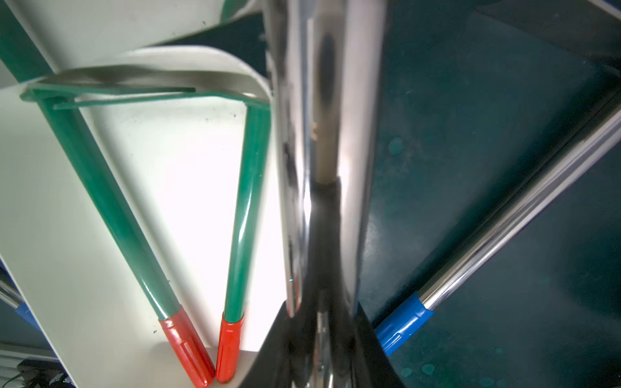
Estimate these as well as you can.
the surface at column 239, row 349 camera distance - 30.6 cm.
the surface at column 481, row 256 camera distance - 20.1 cm.
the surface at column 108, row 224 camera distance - 20.8 cm.
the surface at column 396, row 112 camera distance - 18.8 cm.
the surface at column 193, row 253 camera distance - 25.6 cm.
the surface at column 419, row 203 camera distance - 21.2 cm.
